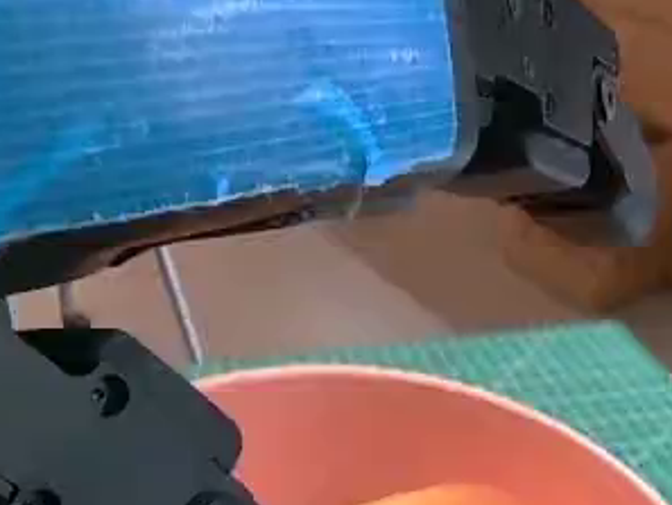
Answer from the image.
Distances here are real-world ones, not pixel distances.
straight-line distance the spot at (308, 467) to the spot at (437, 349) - 205 mm
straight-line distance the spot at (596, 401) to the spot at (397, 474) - 194 mm
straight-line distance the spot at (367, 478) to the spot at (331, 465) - 13 mm
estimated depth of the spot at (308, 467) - 288 mm
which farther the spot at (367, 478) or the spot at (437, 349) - The spot at (437, 349)
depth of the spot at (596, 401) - 446 mm
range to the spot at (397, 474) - 290 mm
